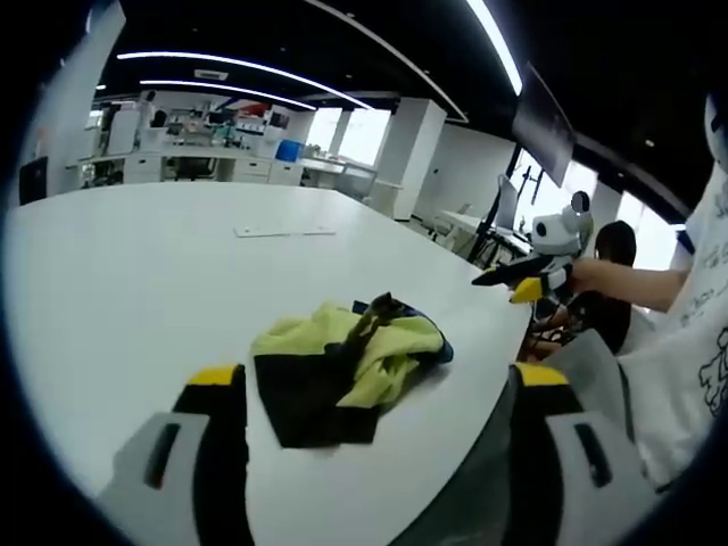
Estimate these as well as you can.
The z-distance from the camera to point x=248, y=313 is 11.8 in.
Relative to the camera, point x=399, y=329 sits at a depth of 11.7 in.
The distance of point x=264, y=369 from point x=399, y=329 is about 6.7 in.
